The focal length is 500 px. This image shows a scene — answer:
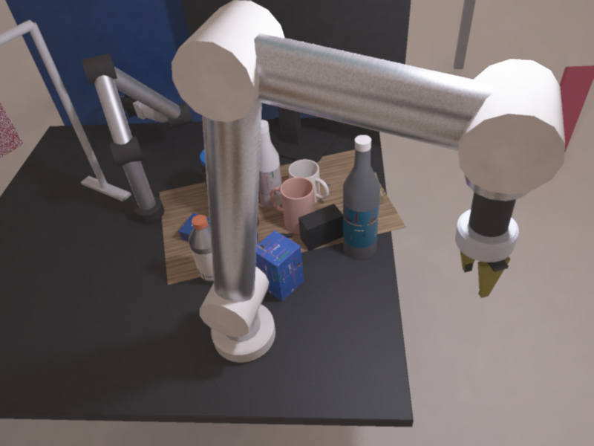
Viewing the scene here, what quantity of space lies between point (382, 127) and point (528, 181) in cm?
15.4

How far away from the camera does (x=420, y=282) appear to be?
1.960m

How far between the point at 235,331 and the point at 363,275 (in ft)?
1.091

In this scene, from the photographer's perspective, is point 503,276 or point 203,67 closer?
point 203,67

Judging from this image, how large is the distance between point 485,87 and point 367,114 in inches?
4.65

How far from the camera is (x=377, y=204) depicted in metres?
1.019

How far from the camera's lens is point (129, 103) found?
4.579 feet

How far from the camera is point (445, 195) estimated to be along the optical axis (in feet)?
7.550

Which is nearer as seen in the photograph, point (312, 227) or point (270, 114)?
point (312, 227)

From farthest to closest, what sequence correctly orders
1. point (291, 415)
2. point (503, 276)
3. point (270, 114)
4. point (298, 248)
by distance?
point (503, 276), point (270, 114), point (298, 248), point (291, 415)

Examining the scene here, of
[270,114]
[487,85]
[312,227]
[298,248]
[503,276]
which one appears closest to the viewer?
[487,85]

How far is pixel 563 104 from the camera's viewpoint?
227.0cm

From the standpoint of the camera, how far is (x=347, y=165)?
1358 millimetres

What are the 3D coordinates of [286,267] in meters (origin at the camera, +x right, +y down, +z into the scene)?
(-0.020, 0.091, 1.001)

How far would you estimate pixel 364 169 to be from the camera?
37.82 inches

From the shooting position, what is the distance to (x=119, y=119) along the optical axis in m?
1.100

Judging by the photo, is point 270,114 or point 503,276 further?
point 503,276

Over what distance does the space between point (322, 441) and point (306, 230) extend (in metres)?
0.802

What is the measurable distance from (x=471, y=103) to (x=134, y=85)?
89.1cm

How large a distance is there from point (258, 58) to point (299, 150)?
891 millimetres

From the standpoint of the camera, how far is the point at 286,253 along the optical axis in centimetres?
99.2

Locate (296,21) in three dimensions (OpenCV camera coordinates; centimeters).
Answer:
(-0.1, -48.2, 118.9)

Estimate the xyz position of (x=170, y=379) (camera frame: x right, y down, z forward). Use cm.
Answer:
(-24.1, 29.7, 94.1)
